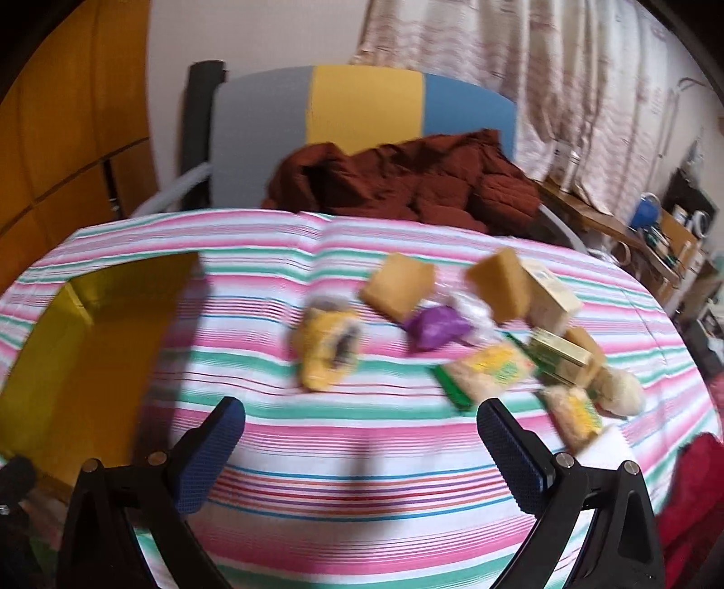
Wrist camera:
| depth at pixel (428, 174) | 81 centimetres |
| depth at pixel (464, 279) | 31 centimetres |
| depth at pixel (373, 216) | 57 centimetres |
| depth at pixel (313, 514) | 15 centimetres |
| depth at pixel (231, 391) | 21 centimetres |
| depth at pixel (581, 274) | 42 centimetres |
